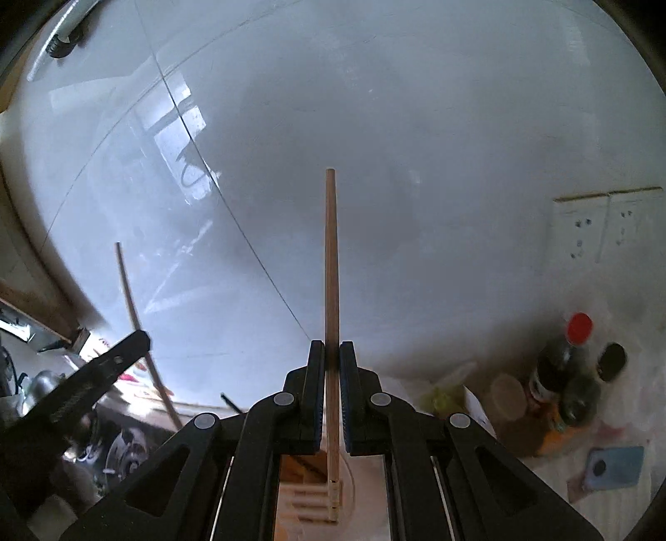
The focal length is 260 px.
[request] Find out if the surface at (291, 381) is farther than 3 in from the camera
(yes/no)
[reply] yes
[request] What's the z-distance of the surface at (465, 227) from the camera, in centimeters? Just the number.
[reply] 19.4
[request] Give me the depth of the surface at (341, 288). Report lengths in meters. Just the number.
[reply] 0.244
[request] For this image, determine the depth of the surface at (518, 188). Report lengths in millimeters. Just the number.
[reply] 165
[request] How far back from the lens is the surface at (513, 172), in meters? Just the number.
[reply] 0.158
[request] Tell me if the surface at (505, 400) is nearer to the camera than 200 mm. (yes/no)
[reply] no
